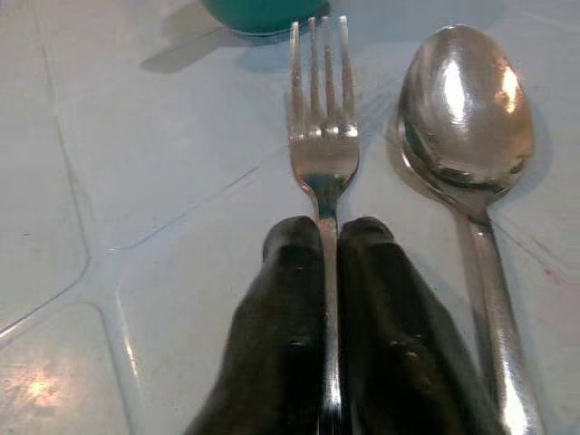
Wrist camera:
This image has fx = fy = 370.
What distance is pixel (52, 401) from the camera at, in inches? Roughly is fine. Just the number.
3

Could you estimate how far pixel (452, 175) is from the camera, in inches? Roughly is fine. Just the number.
4

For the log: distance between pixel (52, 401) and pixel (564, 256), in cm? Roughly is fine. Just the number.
13

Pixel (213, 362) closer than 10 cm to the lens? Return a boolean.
true

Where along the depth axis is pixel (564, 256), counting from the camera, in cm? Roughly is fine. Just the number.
10

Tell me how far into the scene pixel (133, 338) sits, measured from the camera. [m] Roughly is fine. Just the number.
0.09

